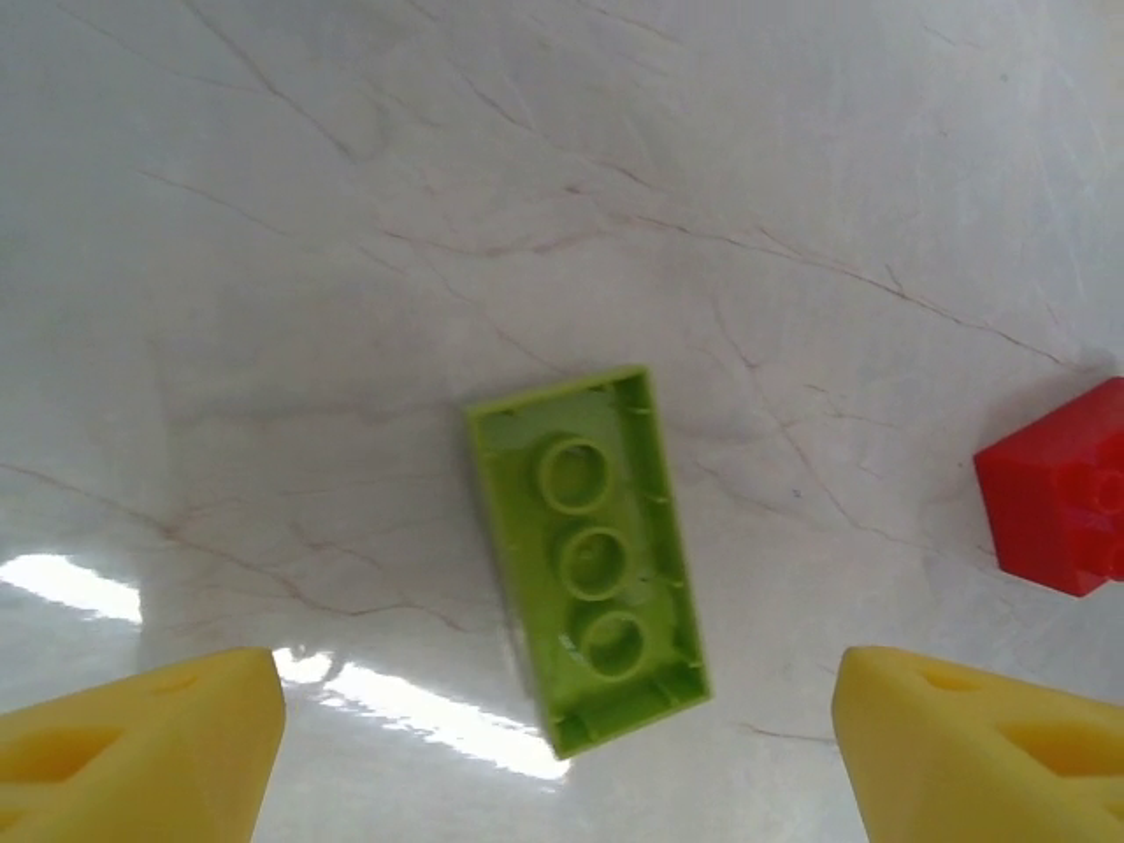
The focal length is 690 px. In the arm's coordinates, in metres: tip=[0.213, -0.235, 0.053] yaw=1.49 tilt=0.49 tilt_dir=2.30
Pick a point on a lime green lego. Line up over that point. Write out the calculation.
Lime green lego: at (589, 559)
Spot straight below the gripper: (488, 597)
Gap right in the picture: about 0.015 m
Gap up in the picture: about 0.007 m
Picture right, in the arm's axes = (cos(yaw), sin(yaw)) = (cos(1.49), sin(1.49)) = (0.081, 0.997)
Picture up, in the arm's axes = (-sin(yaw), cos(yaw)) = (-0.997, 0.081)
Move = gap right * picture right + gap up * picture up = 0.015 * (0.081, 0.997) + 0.007 * (-0.997, 0.081) = (-0.006, 0.016) m
Goal = tip + move = (0.213, -0.235) + (-0.006, 0.016) = (0.207, -0.219) m
Length of the move = sqrt((-0.006)^2 + 0.016^2) = 0.017 m
Lined up before moving (within 0.02 m)? 0.017 < 0.02, so yes
